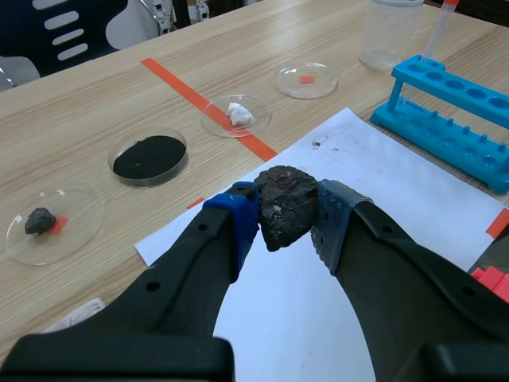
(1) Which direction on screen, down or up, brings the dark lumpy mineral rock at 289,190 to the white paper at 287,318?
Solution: Down.
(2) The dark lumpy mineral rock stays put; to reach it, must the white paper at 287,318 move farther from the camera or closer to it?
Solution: Closer.
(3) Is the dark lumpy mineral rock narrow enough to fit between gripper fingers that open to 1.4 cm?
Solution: No.
